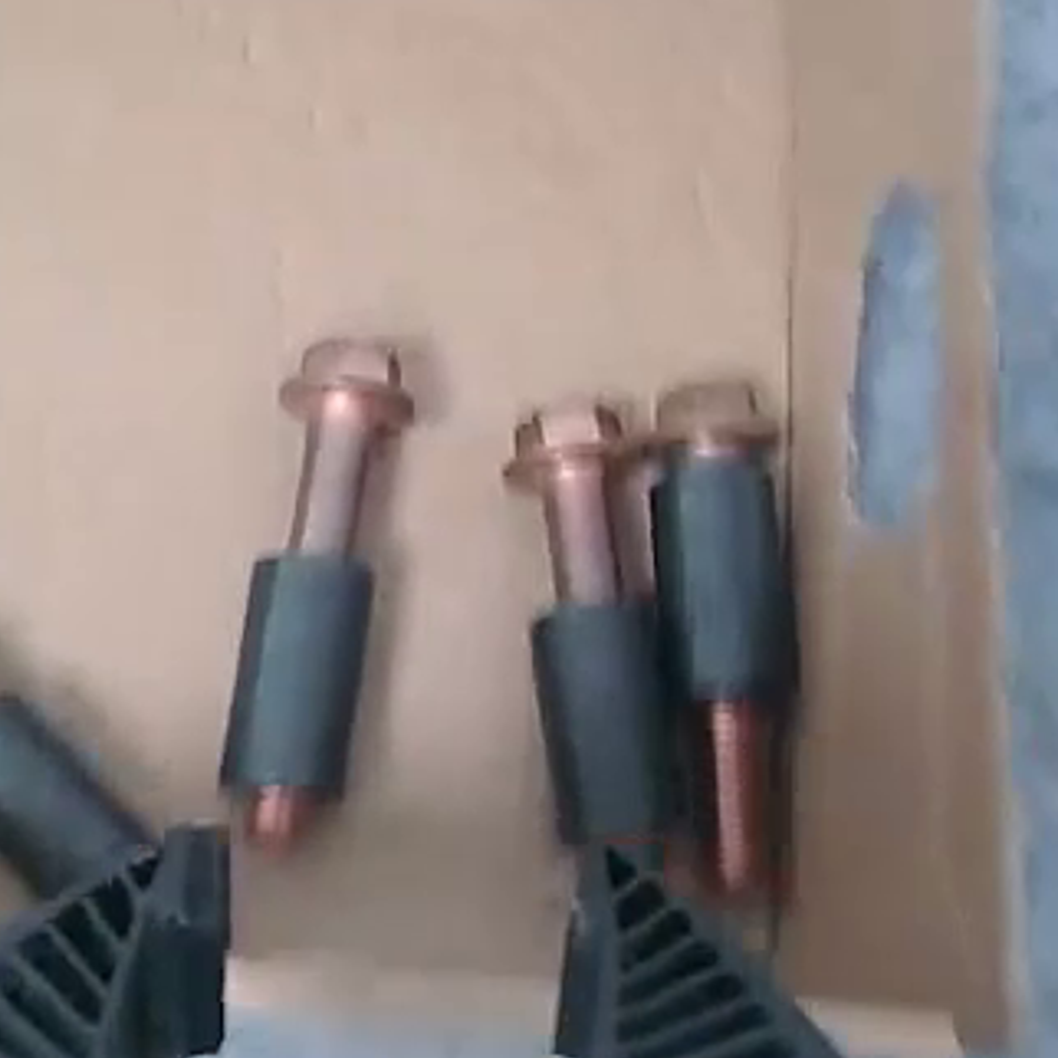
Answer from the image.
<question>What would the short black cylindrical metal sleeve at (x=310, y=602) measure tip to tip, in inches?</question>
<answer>The span of the short black cylindrical metal sleeve at (x=310, y=602) along its longest direction is 1.3 in.</answer>
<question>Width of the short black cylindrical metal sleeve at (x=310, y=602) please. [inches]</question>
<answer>The width of the short black cylindrical metal sleeve at (x=310, y=602) is 0.7 in.</answer>
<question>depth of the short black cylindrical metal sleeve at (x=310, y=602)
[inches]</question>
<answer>In camera coordinates, the short black cylindrical metal sleeve at (x=310, y=602) has a depth of 8.3 in.</answer>
